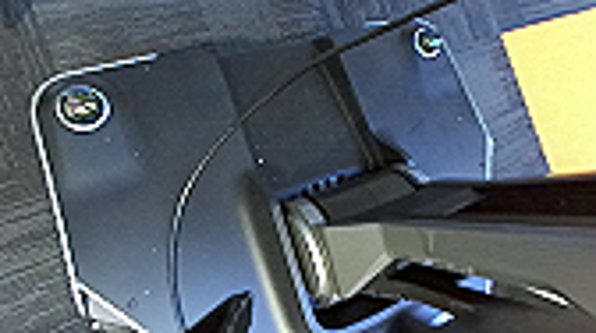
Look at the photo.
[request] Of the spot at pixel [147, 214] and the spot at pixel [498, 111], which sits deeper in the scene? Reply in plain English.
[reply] the spot at pixel [498, 111]
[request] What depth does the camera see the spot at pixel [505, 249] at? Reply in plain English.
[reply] The spot at pixel [505, 249] sits about 7 in away.
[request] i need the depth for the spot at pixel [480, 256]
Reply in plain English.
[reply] I'd say 7 in.
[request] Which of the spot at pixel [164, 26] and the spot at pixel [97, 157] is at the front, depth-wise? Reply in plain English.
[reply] The spot at pixel [97, 157] is nearer the lens.
